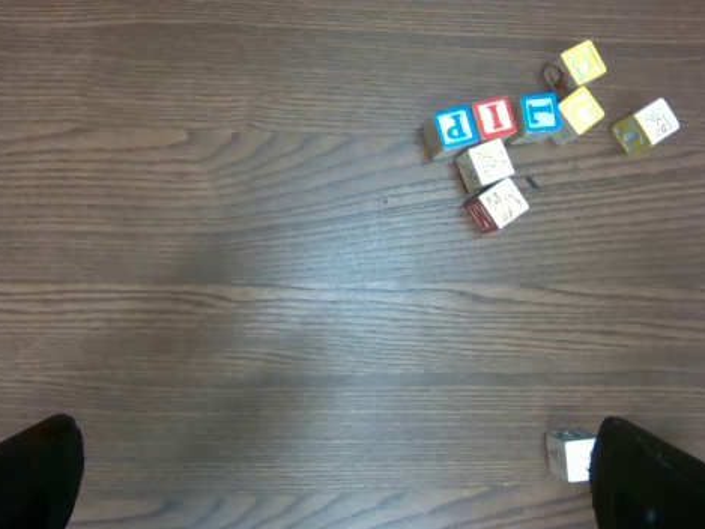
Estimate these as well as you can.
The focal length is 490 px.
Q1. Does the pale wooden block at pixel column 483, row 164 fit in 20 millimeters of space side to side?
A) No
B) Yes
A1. A

